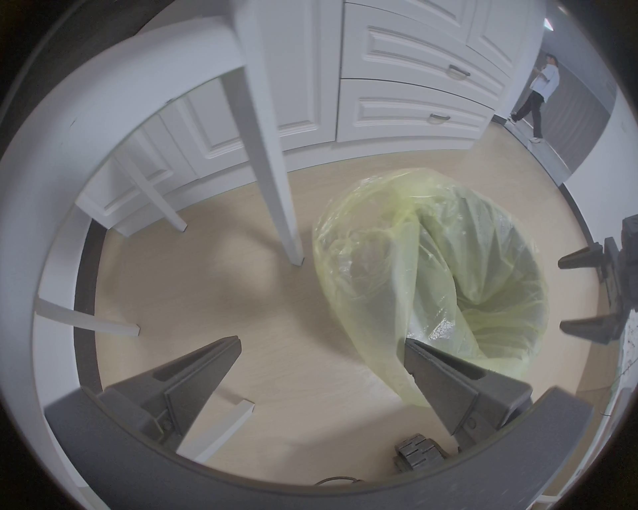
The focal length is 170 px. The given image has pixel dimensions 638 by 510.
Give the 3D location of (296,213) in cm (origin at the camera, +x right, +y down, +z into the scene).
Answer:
(-5.8, -11.1, 44.5)

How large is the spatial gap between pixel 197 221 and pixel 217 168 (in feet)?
0.546

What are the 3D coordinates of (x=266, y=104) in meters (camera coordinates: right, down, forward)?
(-0.039, -0.115, 0.101)

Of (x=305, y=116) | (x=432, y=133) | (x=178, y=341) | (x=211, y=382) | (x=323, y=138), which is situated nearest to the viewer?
(x=211, y=382)

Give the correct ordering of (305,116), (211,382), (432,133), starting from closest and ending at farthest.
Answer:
1. (211,382)
2. (305,116)
3. (432,133)

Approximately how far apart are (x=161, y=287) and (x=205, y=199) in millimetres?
297

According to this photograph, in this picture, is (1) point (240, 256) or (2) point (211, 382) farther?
(1) point (240, 256)

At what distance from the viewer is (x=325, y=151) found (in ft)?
1.567

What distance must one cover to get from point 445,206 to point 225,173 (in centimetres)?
51.6

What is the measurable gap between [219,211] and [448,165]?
0.859 m

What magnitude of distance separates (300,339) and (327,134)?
1.695 ft

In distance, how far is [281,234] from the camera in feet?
0.869

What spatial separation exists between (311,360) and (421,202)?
0.323 metres

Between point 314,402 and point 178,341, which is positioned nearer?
point 314,402

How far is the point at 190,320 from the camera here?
328 mm

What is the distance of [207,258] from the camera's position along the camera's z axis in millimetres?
394

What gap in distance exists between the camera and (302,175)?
0.506m

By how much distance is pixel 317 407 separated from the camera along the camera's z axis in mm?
267

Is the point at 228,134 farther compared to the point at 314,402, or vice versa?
the point at 228,134

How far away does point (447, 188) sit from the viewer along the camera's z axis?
0.474 ft

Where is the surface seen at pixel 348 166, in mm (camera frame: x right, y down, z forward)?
(96, -290, 522)

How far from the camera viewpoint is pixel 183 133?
0.890ft

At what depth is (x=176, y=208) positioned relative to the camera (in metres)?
0.445
